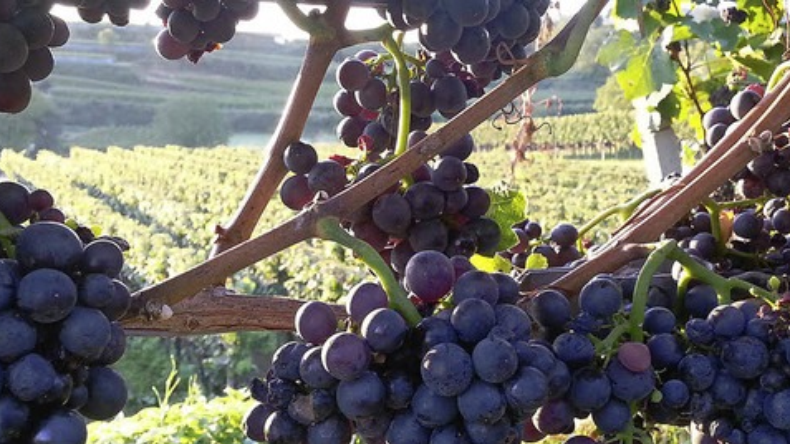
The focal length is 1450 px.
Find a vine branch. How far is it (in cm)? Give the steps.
Location: (219, 315)
Edge pixels: (121, 322), (340, 307)
Apparent size = sqrt((340 - 121)^2 + (322 - 307)^2) = 220 px
Actual size: about 11.6 cm
Depth = focal length * actual size / apparent size = 1450 * 11.6 / 220 = 76.5 cm
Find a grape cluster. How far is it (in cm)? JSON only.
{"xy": [615, 421], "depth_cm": 74.0}
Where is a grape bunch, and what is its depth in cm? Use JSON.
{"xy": [764, 400], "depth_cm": 77.4}
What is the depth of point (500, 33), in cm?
81.8
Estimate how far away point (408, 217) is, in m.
0.822
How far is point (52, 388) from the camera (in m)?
0.663
